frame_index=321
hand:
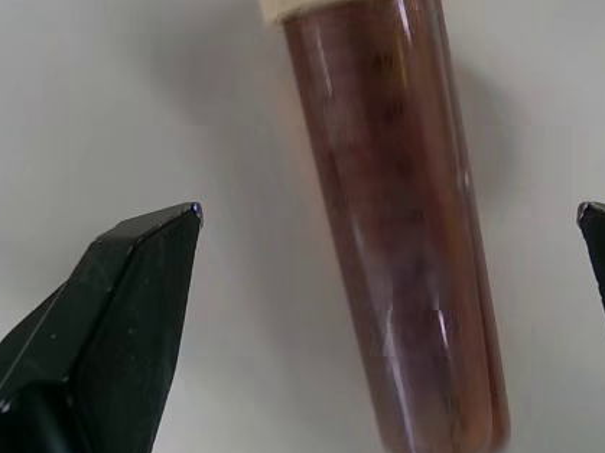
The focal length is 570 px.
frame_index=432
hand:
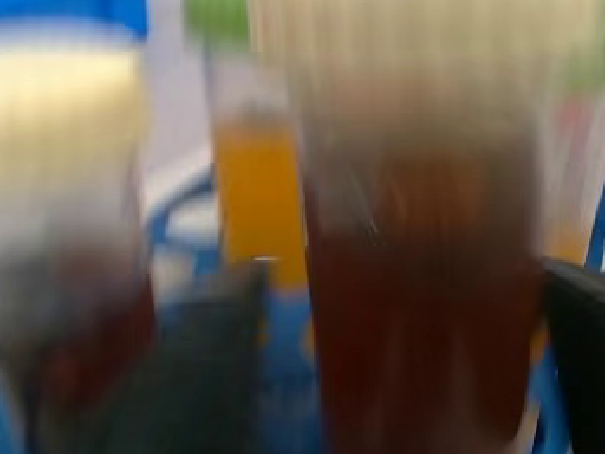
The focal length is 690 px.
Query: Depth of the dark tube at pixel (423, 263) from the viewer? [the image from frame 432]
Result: about 7.7 centimetres
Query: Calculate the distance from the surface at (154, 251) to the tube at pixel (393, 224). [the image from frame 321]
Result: about 4.3 centimetres
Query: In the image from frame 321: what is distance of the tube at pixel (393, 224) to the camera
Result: about 10.3 centimetres
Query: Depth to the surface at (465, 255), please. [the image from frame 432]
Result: about 7.7 centimetres
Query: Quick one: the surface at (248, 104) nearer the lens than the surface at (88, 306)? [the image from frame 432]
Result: no
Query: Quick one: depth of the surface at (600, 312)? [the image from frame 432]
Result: about 7.6 centimetres
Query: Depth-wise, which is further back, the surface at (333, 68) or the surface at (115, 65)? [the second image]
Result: the surface at (115, 65)
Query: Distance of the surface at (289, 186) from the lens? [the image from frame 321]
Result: about 12.1 centimetres
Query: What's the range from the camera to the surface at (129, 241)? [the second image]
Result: about 10.9 centimetres
